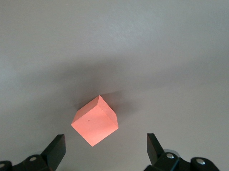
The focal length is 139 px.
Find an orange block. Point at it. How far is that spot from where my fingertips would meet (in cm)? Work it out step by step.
Where the fingertips would meet: at (106, 136), depth: about 16.4 cm
Orange block: at (94, 120), depth: about 24.9 cm
Ahead = object depth - fingertip depth = 24.9 - 16.4 = 8.5 cm
Right of the fingertips: about -2.6 cm
Down from the fingertips: about 0.3 cm
Distance = sqrt(ahead^2 + right^2 + down^2) = sqrt(8.5^2 + (-2.6)^2 + 0.3^2) = 8.9 cm
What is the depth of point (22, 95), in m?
0.28
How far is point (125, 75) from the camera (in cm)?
28.8
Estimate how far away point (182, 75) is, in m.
0.30
